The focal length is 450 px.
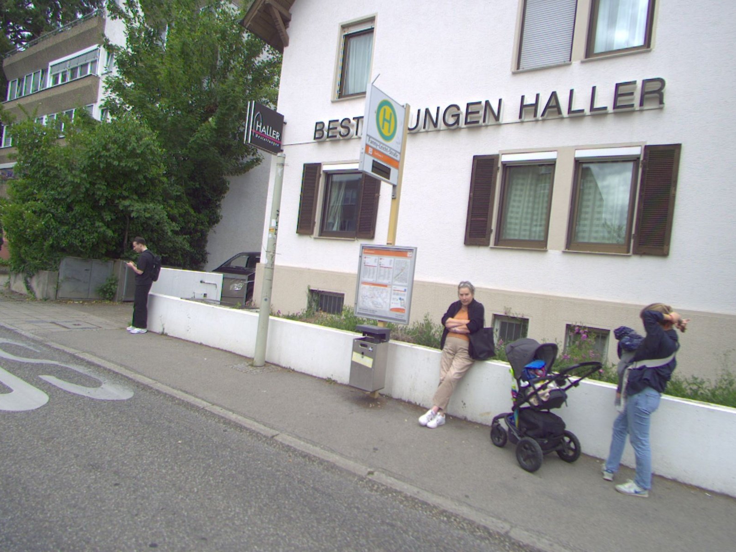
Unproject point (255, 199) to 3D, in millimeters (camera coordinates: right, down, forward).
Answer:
(-4706, -3083, 19356)

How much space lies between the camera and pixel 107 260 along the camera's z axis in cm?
1255

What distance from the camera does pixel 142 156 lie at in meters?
11.9

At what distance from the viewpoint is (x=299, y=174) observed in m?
11.1

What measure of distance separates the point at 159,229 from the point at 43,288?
335 cm

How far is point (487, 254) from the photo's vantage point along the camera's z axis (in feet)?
27.1

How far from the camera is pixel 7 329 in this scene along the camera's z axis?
7.87m

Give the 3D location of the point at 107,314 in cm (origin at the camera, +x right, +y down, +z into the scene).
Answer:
(-596, 86, 1060)

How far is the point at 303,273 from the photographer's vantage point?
35.1ft

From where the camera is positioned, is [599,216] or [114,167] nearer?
[599,216]

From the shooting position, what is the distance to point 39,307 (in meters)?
10.6

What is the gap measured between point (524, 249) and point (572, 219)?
90cm

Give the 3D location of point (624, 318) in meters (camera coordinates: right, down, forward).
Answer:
(3.96, 0.62, 6.85)

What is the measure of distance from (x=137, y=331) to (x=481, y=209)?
6718 millimetres

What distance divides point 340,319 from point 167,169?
883cm

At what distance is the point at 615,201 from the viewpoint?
7.56m

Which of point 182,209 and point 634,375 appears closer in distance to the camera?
point 634,375

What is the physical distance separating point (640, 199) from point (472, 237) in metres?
2.73

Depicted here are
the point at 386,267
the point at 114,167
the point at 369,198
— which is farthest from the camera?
the point at 114,167

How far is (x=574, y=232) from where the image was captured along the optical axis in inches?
296

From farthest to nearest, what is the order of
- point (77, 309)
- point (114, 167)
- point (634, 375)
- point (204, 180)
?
point (204, 180), point (114, 167), point (77, 309), point (634, 375)

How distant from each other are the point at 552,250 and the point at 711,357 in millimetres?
2670

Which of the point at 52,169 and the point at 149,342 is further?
the point at 52,169
